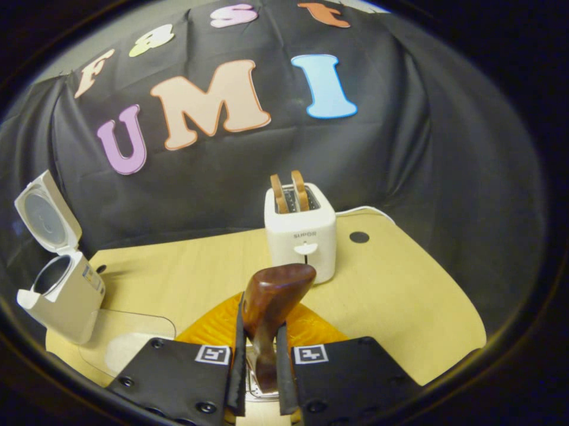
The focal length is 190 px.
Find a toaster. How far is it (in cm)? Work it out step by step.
Pixel: (301, 234)
Opposite edges: (265, 227), (336, 227)
Size in pixels = 336 - 265 = 71 px
True size ≈ 11.6 cm
Distance from the camera = focal length * true size / size in pixels = 190 * 11.6 / 71 = 31.0 cm
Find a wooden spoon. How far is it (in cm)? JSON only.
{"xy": [271, 302], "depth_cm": 7.9}
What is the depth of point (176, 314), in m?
0.323
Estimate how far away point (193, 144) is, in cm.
56.1
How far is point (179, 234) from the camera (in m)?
0.730
